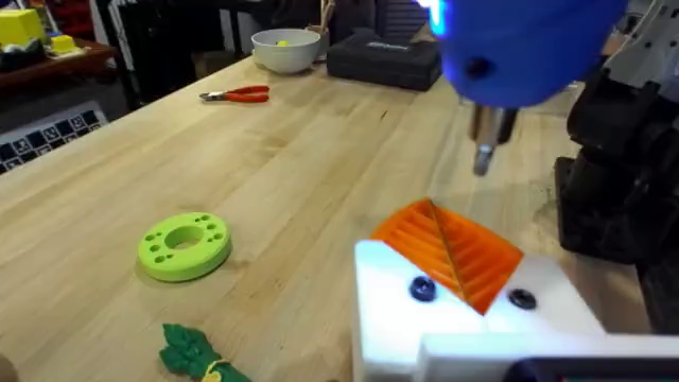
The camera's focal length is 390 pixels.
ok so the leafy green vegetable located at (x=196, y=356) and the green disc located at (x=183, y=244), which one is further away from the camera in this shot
The green disc is further.
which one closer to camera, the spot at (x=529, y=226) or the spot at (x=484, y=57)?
It looks like the spot at (x=484, y=57) is nearer.
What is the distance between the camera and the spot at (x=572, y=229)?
0.417m or so.
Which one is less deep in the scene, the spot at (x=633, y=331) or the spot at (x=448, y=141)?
The spot at (x=633, y=331) sits closer.
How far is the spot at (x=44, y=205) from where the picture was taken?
Close to 0.473m.
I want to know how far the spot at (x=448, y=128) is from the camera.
Close to 0.649m.
